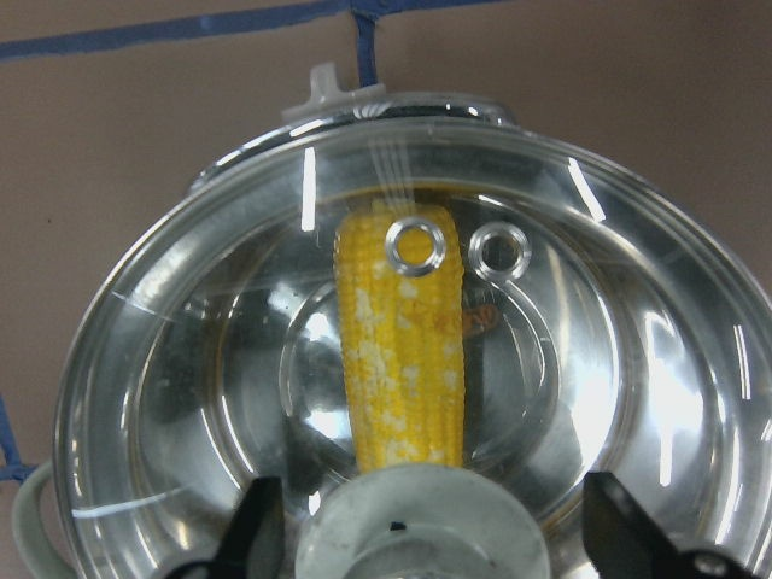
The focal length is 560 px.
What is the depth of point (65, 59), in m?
0.28
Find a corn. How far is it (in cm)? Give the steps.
Position in the image: (401, 322)
Opposite edges: (341, 341), (461, 332)
Size in the image = √((461 − 341)² + (341 − 332)²) = 120 px
True size ≈ 4.7 cm
Depth = focal length × true size / size in the image = 560 × 4.7 / 120 = 21.9 cm
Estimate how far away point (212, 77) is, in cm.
28.1
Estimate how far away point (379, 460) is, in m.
0.23
